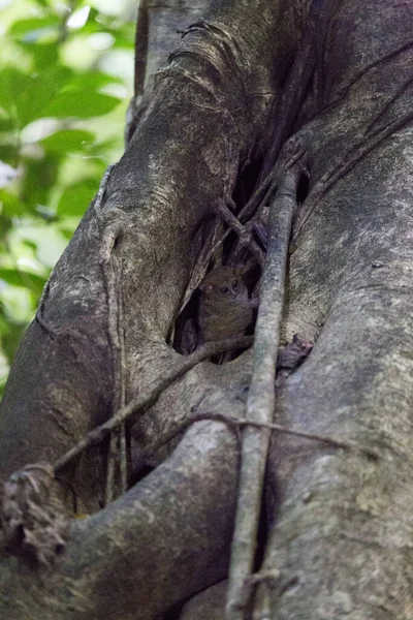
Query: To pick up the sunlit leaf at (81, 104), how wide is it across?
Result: Approximately 0.06 m
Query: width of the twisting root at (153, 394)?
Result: Approximately 0.02 m
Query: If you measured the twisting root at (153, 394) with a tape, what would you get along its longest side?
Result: Approximately 0.33 m
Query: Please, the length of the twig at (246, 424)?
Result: Approximately 0.30 m
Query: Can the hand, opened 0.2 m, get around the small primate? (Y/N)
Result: Y
